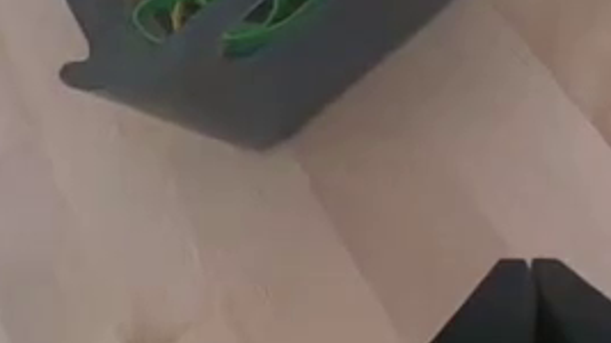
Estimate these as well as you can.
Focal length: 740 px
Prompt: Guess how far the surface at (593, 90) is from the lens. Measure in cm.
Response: 23.5

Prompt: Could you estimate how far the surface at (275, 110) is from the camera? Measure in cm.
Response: 27.1

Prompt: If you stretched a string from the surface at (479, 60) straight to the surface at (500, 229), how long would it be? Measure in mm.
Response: 63

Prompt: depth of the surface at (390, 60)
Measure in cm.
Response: 27.8

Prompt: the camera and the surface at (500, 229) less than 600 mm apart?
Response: yes

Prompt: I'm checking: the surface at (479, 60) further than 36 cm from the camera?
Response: no

